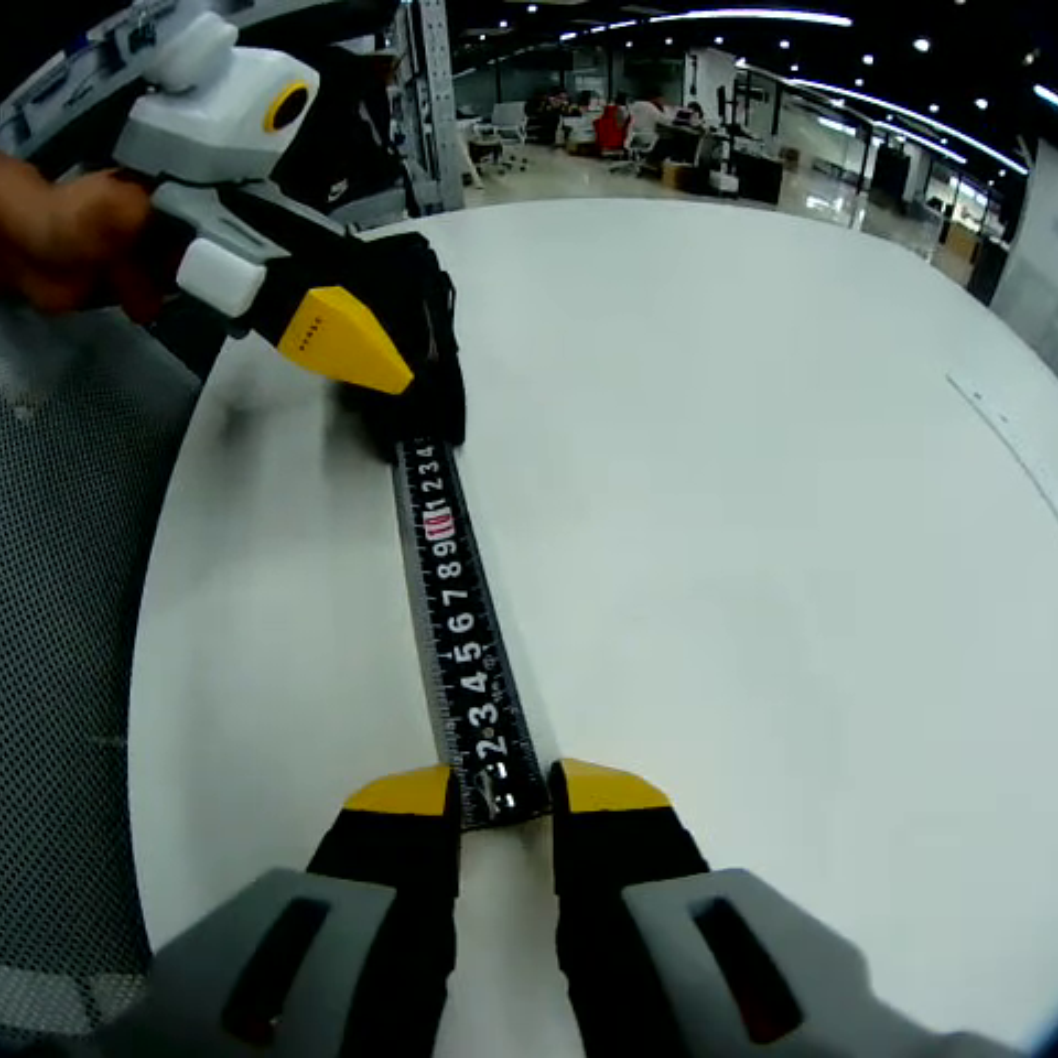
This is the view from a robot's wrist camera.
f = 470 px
<question>Could you tell me the width of the tape measure (cm)? Tell me briefly.</question>
<answer>Probably around 2.5 centimeters.</answer>
